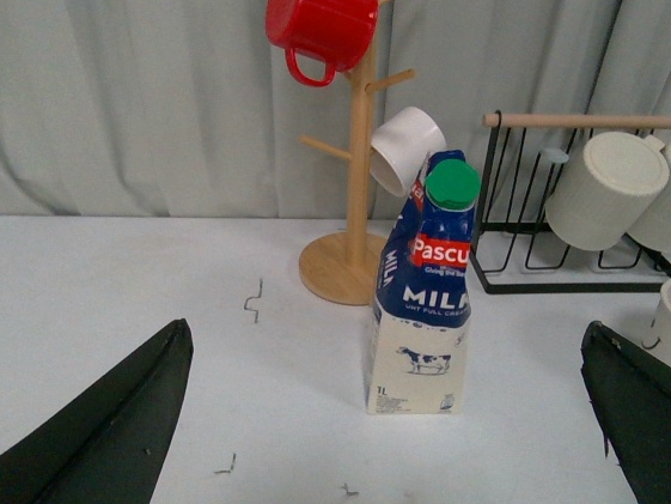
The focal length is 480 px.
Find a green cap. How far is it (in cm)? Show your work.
Position in the image: (452, 183)
Endpoints: (426, 184), (480, 184)
Size in the image = 480 - 426 = 54 px
Actual size ≈ 3.3 cm
Depth = focal length * actual size / size in the image = 480 * 3.3 / 54 = 29.3 cm
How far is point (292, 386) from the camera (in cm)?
40.7
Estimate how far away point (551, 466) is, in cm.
34.9
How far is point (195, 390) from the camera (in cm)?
40.1
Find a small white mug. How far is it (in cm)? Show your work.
Position in the image: (410, 135)
Endpoints: (376, 179), (430, 116)
Size in the image = sqrt((430 - 376)^2 + (179 - 116)^2) = 83 px
Actual size ≈ 8.8 cm
Depth = focal length * actual size / size in the image = 480 * 8.8 / 83 = 50.9 cm
